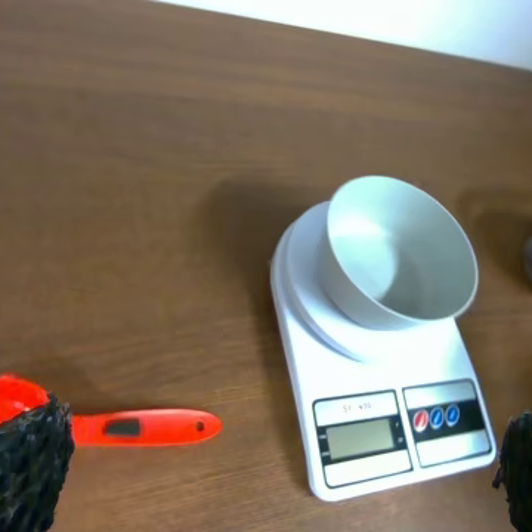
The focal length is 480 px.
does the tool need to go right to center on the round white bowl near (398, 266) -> Yes
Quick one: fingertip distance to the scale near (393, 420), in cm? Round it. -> 26
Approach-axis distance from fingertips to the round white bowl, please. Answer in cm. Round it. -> 27
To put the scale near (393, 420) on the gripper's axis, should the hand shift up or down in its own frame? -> down
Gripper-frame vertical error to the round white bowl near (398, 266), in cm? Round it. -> 10 down
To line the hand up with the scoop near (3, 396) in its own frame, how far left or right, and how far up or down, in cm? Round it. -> 16 left, 10 down
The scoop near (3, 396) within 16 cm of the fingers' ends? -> No
